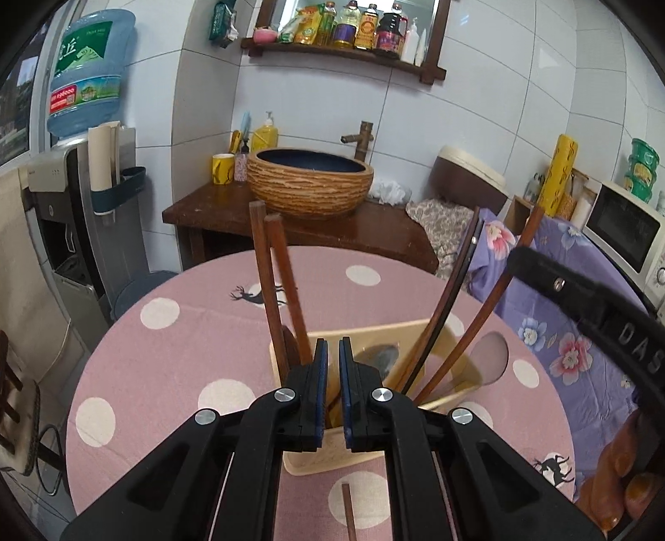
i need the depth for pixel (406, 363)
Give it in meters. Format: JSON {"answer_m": 0.205}
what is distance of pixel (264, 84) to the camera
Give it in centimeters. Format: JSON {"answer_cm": 78.4}
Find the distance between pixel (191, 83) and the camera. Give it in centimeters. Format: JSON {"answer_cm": 52.3}
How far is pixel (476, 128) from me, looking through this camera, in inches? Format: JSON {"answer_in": 31.8}
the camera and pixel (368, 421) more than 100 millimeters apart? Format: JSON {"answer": false}
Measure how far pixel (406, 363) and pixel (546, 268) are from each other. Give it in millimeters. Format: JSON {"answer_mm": 146}
